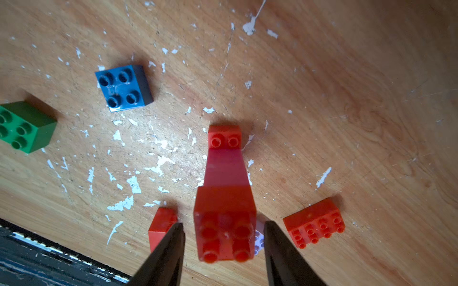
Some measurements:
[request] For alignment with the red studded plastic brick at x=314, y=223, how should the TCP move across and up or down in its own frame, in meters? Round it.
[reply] 0.11 meters right, 0.08 meters down.
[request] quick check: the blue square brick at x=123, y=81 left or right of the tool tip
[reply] Left.
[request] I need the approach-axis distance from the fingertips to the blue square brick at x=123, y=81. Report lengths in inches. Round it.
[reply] 3 inches.
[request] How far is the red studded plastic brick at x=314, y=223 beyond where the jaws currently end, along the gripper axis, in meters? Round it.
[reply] 0.07 meters.
